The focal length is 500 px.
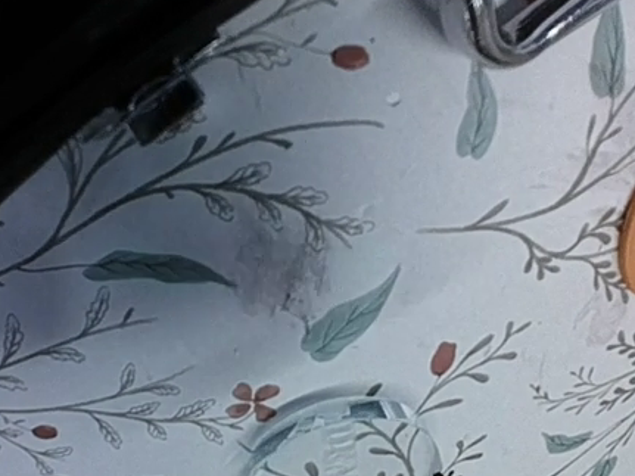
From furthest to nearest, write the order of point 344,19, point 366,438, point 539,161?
point 366,438
point 539,161
point 344,19

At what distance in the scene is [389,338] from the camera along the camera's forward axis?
13.1 cm

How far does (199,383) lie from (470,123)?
0.094 metres

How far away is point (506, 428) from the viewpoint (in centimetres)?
15.5

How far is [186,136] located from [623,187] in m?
0.121

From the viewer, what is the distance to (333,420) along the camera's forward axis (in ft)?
0.453

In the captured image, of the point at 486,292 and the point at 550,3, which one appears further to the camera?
the point at 486,292

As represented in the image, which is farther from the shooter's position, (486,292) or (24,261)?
(486,292)

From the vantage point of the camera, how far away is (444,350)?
0.136m

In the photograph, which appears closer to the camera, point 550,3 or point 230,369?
point 550,3

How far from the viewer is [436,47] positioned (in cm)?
10.6

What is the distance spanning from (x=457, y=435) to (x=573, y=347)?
47mm

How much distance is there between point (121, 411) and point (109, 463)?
0.073 ft

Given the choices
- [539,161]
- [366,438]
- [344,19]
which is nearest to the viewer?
[344,19]

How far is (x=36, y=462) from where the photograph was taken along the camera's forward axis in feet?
0.414

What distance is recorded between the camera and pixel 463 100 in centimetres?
11.2

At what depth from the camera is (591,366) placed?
6.02 inches

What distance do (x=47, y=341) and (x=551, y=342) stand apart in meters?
0.146

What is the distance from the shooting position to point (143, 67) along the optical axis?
0.064 m

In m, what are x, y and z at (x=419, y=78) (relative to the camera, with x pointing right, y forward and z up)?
(0.023, 0.108, 0.035)

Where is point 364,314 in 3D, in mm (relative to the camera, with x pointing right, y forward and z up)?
(12, 127, -19)

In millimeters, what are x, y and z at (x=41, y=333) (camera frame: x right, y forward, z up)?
(-69, 112, -24)
